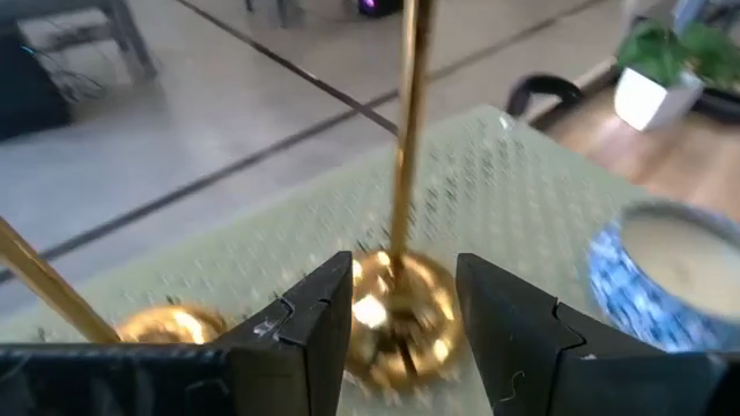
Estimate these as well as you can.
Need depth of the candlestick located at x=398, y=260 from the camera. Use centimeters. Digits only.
15.7
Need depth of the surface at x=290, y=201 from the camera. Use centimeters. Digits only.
21.5
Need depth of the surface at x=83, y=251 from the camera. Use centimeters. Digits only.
152.1
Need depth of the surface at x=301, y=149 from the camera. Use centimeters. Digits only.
200.3
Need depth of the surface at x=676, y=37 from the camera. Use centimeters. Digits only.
46.3
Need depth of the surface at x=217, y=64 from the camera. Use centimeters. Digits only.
275.1
